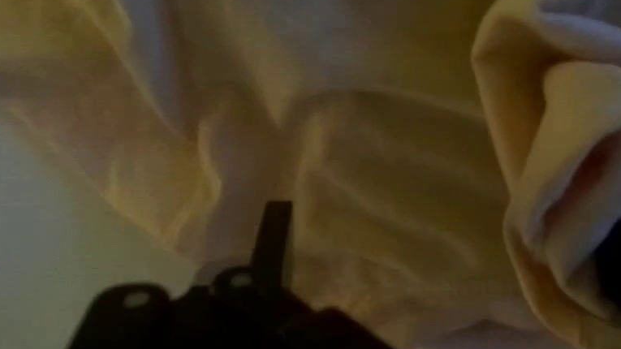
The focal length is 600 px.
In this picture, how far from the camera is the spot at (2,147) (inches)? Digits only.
9.8
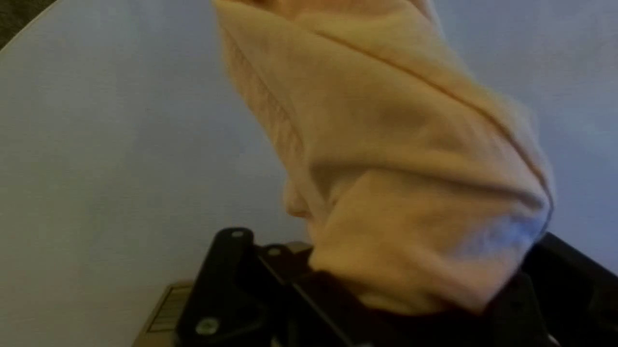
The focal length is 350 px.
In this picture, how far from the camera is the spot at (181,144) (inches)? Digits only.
15.8
